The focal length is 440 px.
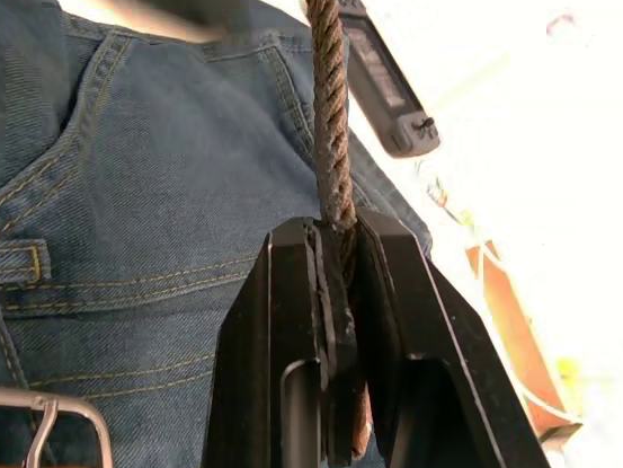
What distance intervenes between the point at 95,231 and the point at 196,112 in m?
0.110

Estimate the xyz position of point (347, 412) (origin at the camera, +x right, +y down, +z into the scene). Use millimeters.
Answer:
(5, 26, 65)

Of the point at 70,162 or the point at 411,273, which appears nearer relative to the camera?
the point at 411,273

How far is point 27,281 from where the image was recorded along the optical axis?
5.48 inches

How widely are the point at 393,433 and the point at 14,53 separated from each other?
0.190 metres

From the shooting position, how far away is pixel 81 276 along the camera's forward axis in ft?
0.503

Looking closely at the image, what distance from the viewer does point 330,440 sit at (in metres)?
0.068

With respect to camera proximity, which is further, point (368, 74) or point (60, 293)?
point (368, 74)

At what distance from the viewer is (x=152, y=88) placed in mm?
231

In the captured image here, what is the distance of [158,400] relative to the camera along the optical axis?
0.507 ft

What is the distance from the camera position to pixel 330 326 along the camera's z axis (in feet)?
0.205

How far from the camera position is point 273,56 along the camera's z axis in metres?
0.302

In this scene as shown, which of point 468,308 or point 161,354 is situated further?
point 161,354

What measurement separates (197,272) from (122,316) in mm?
41

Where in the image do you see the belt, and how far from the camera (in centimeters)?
(328,108), 8.9 centimeters

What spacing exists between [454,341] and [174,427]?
12.7cm

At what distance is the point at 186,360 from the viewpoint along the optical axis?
0.556ft

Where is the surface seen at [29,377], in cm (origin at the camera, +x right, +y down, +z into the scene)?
(-8.6, 4.4, 12.9)
